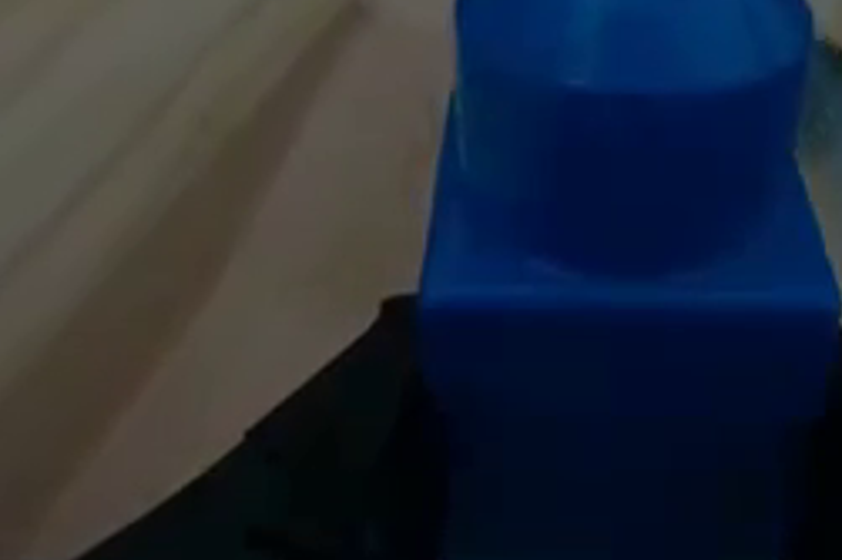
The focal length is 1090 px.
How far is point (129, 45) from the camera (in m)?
0.385
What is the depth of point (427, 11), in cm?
48.2
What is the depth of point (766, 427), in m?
0.085
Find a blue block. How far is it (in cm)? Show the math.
Position in the image: (625, 246)
Edge pixels: (429, 250), (834, 272)
Apparent size = sqrt((834 - 429)^2 + (272 - 250)^2) = 406 px
True size ≈ 3.1 cm
Distance from the camera = focal length * true size / apparent size = 1090 * 3.1 / 406 = 8.3 cm
